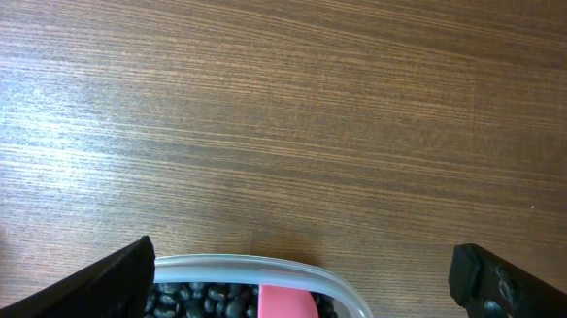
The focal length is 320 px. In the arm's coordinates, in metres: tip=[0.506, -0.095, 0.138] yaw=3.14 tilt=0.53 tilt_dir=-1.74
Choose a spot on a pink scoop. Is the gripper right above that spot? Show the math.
Pink scoop: at (285, 302)
Spot straight below the gripper: (289, 205)
Error right in the picture ≈ -0.004 m
Error up in the picture ≈ -0.046 m
Picture right, in the arm's axes = (cos(yaw), sin(yaw)) = (cos(3.14), sin(3.14)) = (-1.000, 0.002)
Picture up, in the arm's axes = (-sin(yaw), cos(yaw)) = (-0.002, -1.000)
Move = error right × picture right + error up × picture up = -0.004 × (-1.000, 0.002) + (-0.046) × (-0.002, -1.000) = (0.004, 0.046) m
Target = tip + move = (0.506, -0.095) + (0.004, 0.046) = (0.510, -0.049) m
Distance to move = √(0.004² + 0.046²) = 0.046 m
Lined up (within 0.02 m)? 0.046 ≥ 0.02, so no
